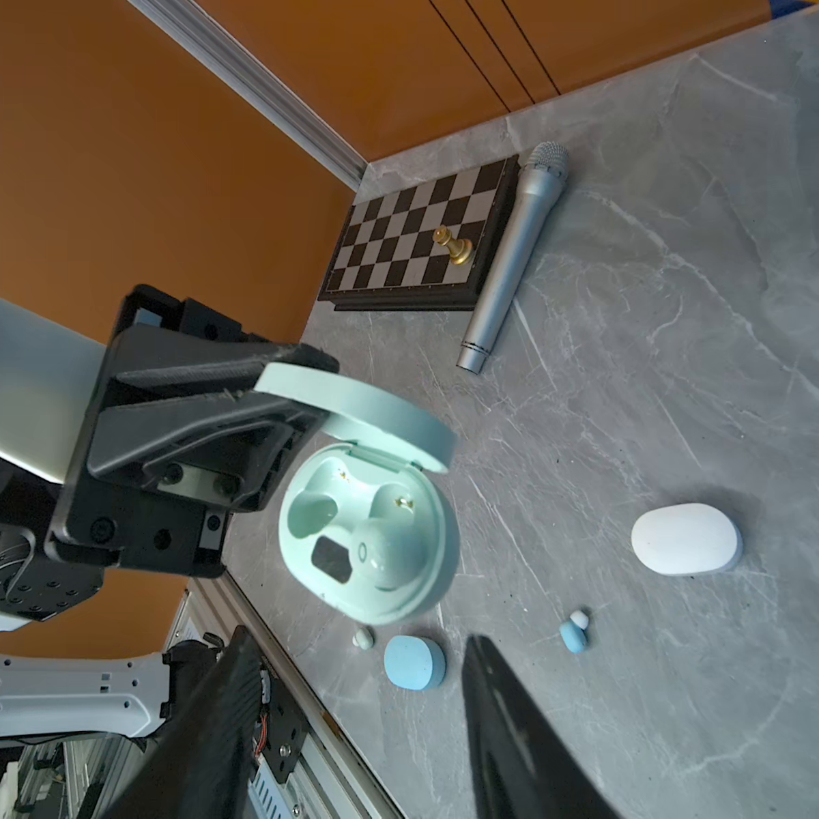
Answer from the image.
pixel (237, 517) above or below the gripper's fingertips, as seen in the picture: Above.
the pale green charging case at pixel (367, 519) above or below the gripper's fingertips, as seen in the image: Above.
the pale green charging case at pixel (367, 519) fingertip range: 3.2 centimeters.
